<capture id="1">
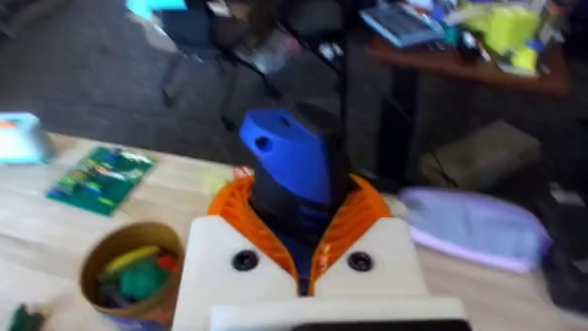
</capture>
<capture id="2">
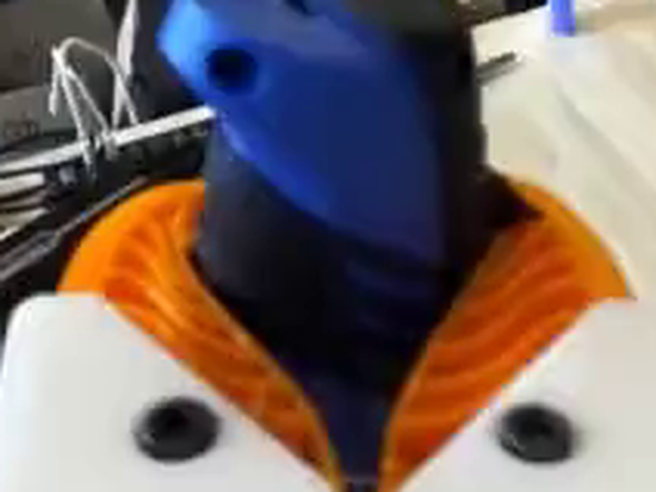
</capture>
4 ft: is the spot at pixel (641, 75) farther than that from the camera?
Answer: No
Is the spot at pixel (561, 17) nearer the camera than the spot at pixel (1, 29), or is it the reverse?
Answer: The spot at pixel (561, 17)
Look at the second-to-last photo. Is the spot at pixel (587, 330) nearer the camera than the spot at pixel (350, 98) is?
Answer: Yes
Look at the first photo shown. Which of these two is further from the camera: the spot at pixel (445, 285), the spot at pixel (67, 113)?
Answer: The spot at pixel (67, 113)
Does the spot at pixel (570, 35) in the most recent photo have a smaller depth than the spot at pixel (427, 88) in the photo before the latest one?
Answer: Yes
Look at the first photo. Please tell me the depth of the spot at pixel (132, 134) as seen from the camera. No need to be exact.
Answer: Approx. 8 ft
